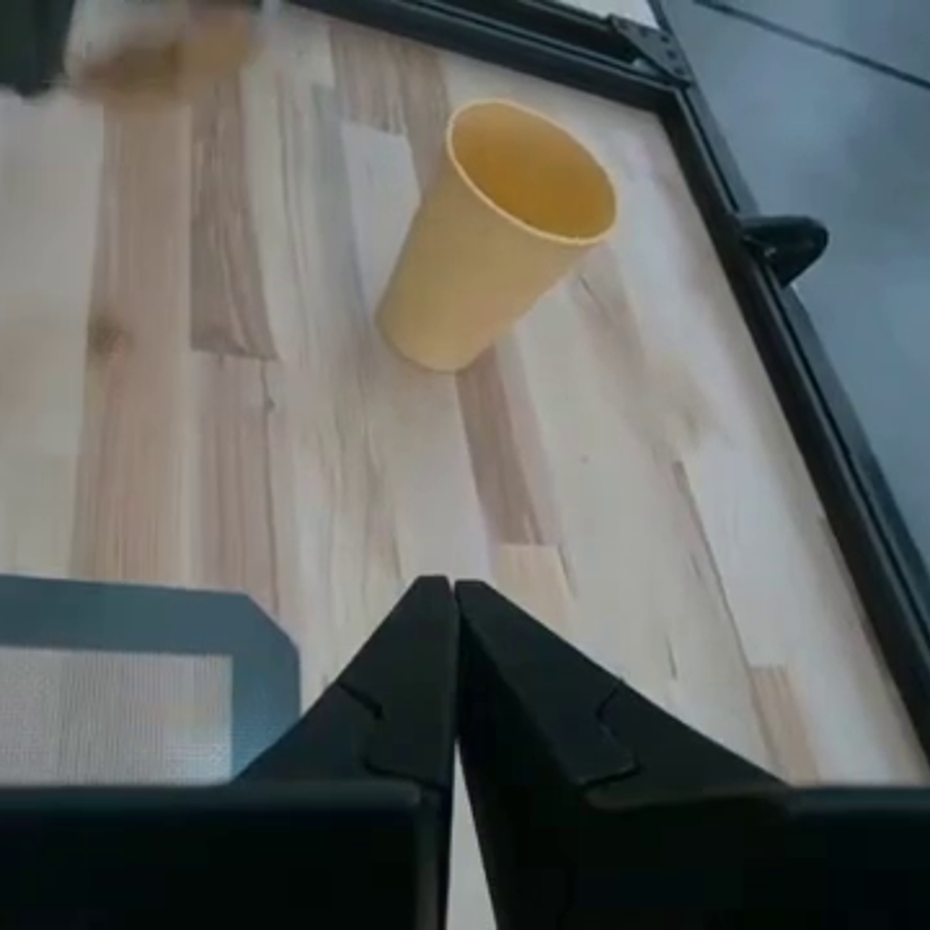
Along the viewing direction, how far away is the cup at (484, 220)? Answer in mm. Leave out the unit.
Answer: 329
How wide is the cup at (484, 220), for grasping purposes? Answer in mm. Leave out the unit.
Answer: 67
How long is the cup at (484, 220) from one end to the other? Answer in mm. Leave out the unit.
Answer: 120
